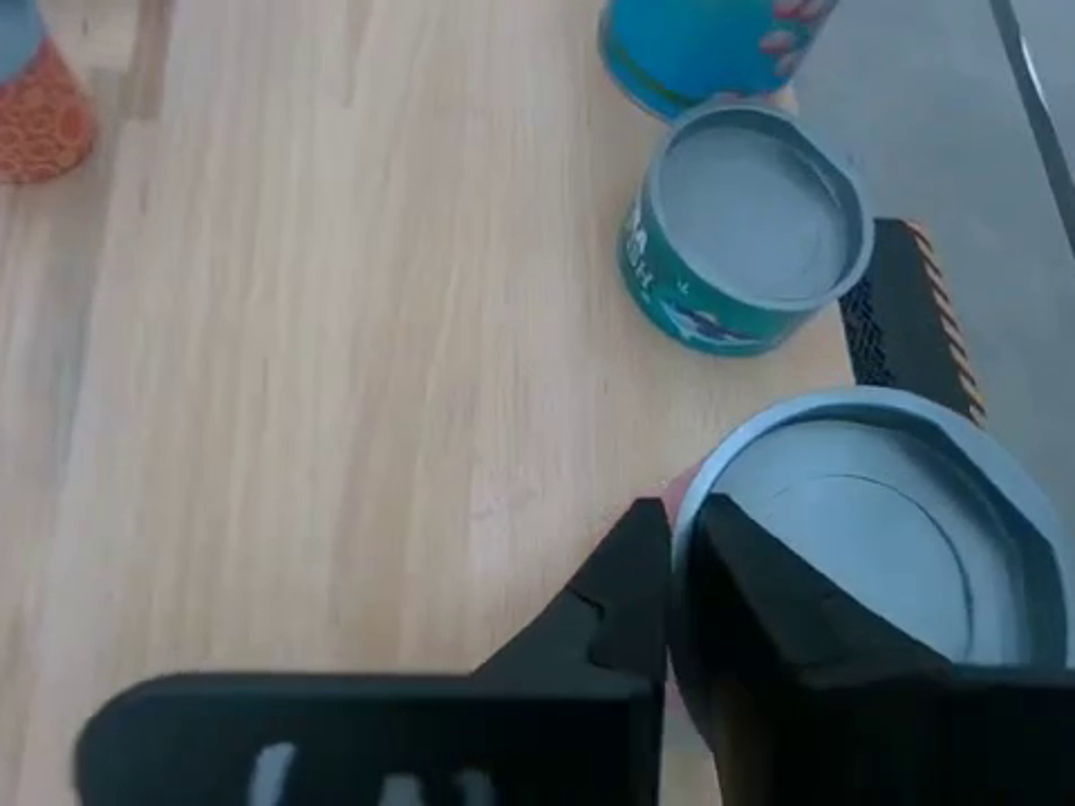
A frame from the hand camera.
**Question:** Looking at this image, is the teal can @ x=744, y=236 narrow enough for a gripper whose fingers open to 5 centimeters? True or false?
**Answer:** false

**Question:** The blue-topped can @ x=695, y=52 stays where it is. Does the teal can @ x=744, y=236 need to move up or down in the image to get there?
**Answer:** up

